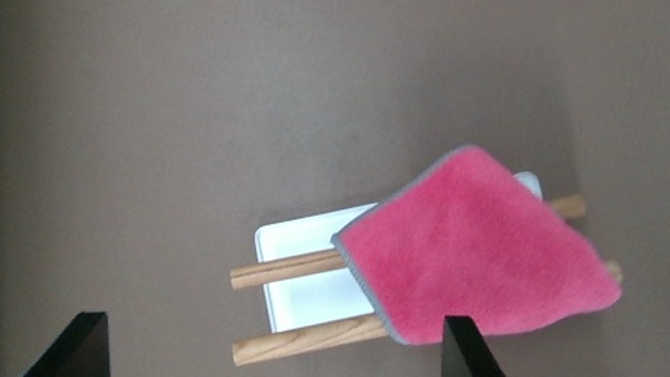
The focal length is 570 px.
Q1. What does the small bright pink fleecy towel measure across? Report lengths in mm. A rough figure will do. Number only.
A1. 122

